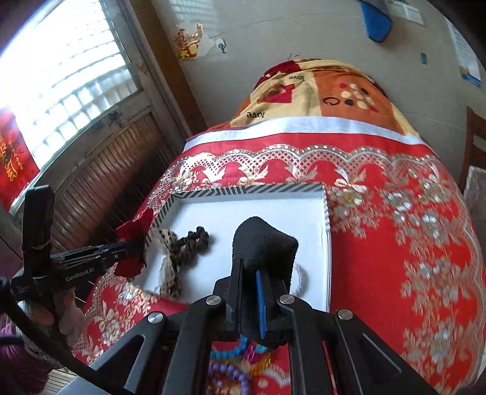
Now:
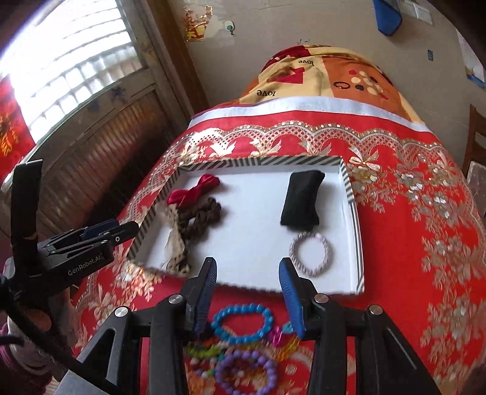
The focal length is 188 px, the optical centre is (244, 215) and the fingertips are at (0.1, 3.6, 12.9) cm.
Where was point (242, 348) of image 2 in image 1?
[221, 362]
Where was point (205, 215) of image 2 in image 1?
[194, 243]
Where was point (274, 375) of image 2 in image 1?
[247, 387]
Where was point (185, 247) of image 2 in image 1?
[175, 274]
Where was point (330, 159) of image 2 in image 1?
[312, 185]
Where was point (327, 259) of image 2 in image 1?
[301, 287]
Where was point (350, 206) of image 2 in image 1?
[327, 235]
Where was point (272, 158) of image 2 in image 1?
[257, 186]
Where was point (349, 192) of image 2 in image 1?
[327, 221]
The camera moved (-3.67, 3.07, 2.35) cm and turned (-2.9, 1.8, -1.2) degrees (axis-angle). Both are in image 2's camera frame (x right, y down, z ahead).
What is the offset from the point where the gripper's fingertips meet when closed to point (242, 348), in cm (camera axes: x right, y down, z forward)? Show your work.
In image 1: (221, 362)
Lens distortion: too large to triangulate
Depth by eye ≈ 17.2 cm
Right of the camera ≈ -0.2 cm
Down from the camera ≈ 14.8 cm
Offset = (right, down, depth) - fingertips = (-0.2, 14.8, 17.2) - (0.1, 3.6, 12.9) = (-0.3, 11.2, 4.3) cm
If I closed now, would that point be between the fingertips? no
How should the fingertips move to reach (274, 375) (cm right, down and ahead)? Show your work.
In image 1: (247, 387)
Lens distortion: too large to triangulate
Depth by eye ≈ 14.0 cm
Right of the camera ≈ 3.1 cm
Down from the camera ≈ 16.5 cm
Offset = (right, down, depth) - fingertips = (3.1, 16.5, 14.0) - (0.1, 3.6, 12.9) = (3.0, 12.9, 1.1) cm
If I closed now, would that point be between the fingertips? no
